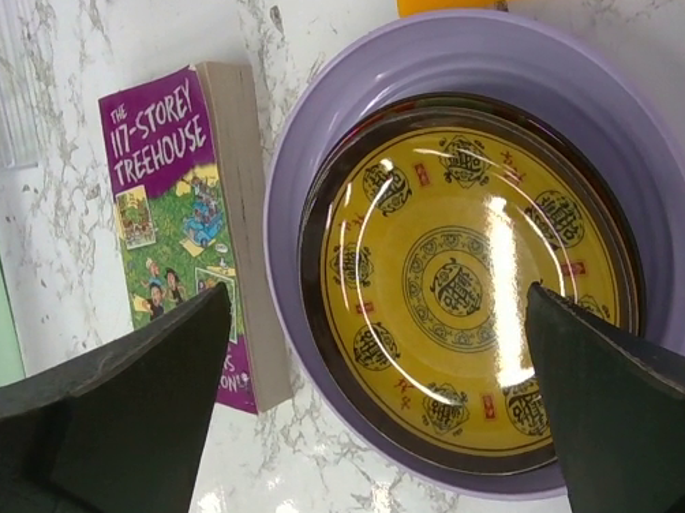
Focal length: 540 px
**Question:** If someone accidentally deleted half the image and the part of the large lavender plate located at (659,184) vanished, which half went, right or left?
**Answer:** right

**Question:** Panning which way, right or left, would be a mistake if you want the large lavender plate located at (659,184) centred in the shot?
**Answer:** left

